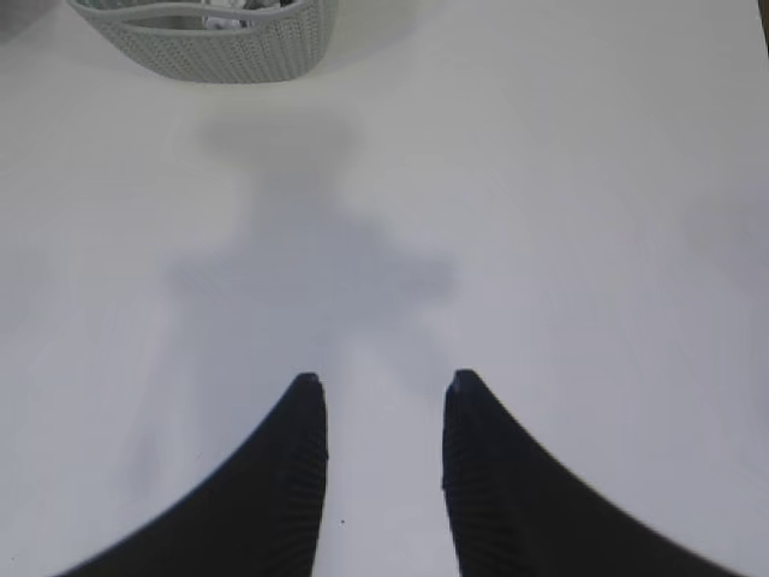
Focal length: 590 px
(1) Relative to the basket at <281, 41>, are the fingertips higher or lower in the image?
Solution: The fingertips are lower in the image.
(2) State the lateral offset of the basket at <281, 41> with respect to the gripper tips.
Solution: Just about 4.9 cm left.
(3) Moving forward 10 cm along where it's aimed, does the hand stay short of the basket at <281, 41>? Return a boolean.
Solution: true
